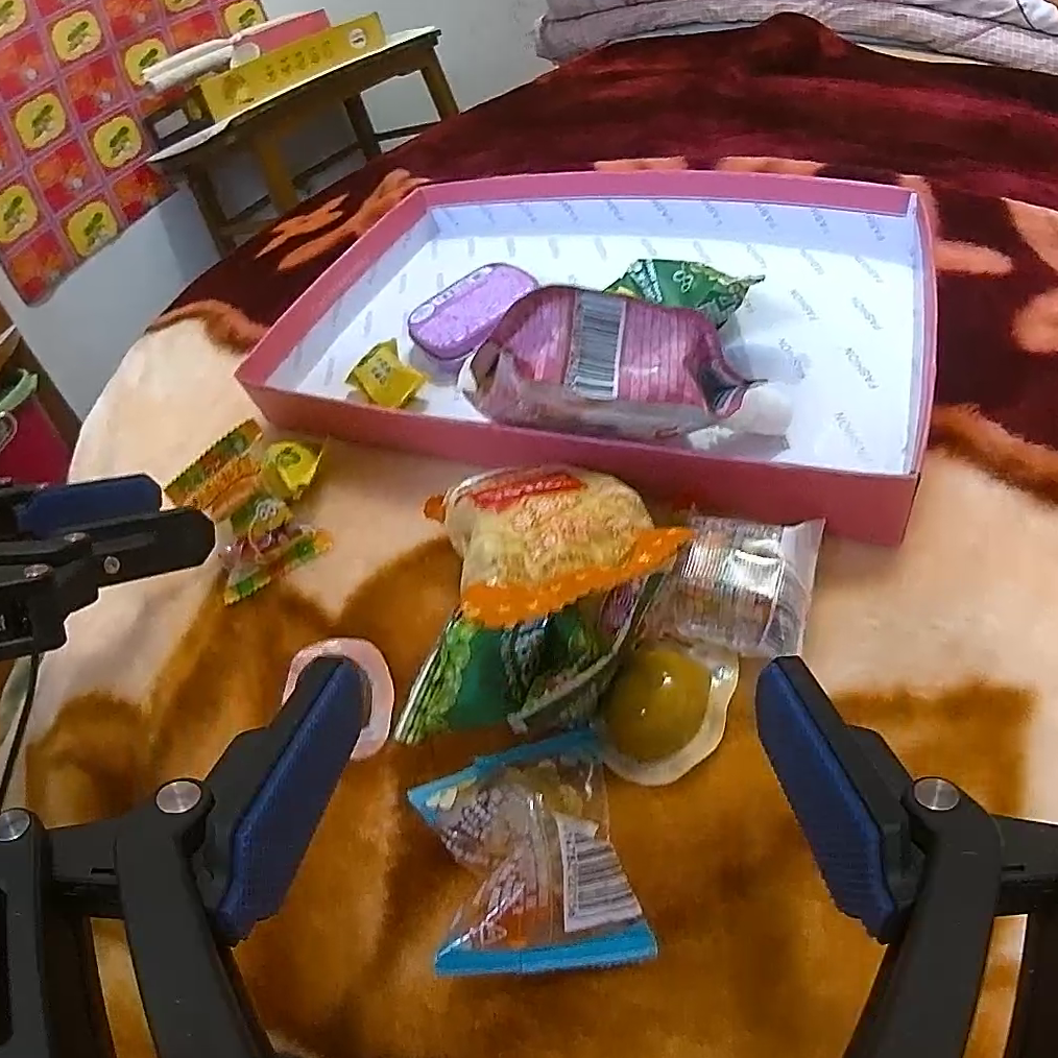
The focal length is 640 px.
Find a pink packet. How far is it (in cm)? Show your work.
Location: (586, 361)
Endpoints: (477, 348), (751, 379)
Span in the image = sqrt((751 - 477)**2 + (379 - 348)**2) = 276 px
True span ~ 7.2 cm
Distance = focal length * true span / span in the image = 640 * 7.2 / 276 = 16.7 cm
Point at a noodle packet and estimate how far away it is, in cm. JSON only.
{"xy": [522, 818], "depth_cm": 13.0}
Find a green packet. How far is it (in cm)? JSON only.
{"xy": [662, 282], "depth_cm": 22.5}
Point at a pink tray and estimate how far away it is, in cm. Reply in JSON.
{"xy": [841, 319], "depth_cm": 23.6}
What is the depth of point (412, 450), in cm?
24.6
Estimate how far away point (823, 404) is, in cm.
21.2
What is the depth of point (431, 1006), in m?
0.12
